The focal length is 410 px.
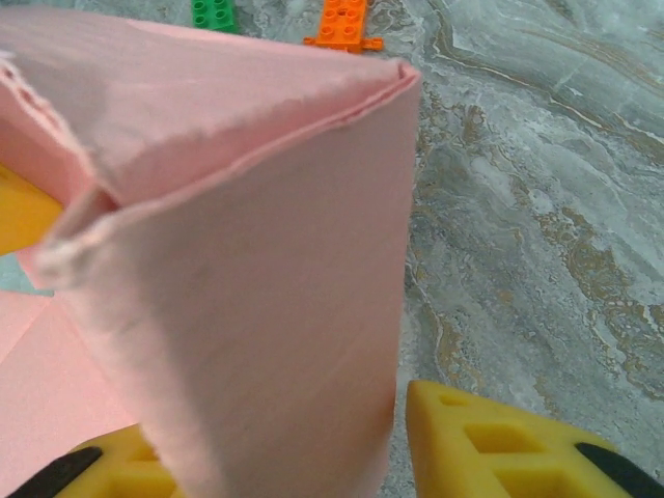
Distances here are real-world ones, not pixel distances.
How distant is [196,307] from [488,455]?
49mm

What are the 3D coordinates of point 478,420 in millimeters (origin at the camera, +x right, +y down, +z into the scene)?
(26, 31, 72)

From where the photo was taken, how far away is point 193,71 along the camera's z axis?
0.06 meters

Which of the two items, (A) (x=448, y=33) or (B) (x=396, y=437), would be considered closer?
(B) (x=396, y=437)

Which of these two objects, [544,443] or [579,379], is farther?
[579,379]

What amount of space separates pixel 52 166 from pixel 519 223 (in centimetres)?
23.3

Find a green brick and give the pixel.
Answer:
(215, 14)

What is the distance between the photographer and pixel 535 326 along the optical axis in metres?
0.22

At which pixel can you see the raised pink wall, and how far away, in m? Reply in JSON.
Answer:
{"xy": [239, 291], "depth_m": 0.050}

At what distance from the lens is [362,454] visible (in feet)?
0.30

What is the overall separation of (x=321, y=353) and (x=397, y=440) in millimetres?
166

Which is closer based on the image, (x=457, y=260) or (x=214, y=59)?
(x=214, y=59)

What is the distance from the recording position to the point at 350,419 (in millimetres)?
82

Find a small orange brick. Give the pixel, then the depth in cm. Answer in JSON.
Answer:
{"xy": [344, 23], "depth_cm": 29.2}

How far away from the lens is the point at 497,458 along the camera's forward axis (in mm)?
61

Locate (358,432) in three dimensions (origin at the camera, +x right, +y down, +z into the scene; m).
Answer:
(0.005, 0.039, 0.087)

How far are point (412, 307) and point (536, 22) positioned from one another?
9.25 inches

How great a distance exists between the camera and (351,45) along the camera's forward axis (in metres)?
0.29

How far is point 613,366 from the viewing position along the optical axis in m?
0.21

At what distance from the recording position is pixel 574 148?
255 mm
